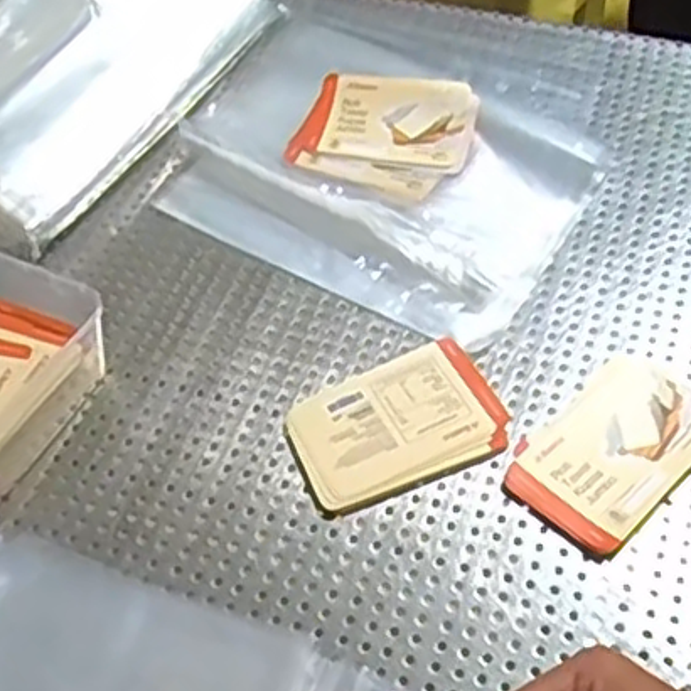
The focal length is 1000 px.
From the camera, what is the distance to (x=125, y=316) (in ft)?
2.47

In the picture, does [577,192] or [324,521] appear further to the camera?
[577,192]

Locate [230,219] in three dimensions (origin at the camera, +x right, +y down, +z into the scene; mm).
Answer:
(-92, -100, 800)

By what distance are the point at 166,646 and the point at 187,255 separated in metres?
0.32

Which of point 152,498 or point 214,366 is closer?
point 152,498

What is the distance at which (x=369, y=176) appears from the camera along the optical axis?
0.81 metres

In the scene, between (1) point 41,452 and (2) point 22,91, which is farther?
(2) point 22,91

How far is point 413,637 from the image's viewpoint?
578mm

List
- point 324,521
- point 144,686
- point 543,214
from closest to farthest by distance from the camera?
1. point 144,686
2. point 324,521
3. point 543,214

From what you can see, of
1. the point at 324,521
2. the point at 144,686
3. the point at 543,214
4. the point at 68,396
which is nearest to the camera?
the point at 144,686

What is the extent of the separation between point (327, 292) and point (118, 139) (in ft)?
0.71

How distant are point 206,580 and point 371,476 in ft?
0.41

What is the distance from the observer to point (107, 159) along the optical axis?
0.81m

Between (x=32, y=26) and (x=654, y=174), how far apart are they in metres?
0.53

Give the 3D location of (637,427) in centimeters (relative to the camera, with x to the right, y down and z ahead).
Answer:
(19.3, 5.4, 64.9)

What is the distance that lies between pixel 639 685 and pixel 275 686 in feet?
0.88

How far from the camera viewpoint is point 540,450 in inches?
25.53

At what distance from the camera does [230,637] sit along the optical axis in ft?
1.92

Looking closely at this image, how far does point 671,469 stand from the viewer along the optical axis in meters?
0.63

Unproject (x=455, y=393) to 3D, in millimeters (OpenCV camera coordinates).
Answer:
(76, 33, 681)

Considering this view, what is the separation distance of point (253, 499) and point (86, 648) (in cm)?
13.7

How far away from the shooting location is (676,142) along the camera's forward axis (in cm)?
82.8

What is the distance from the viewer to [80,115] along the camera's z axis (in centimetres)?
81.3
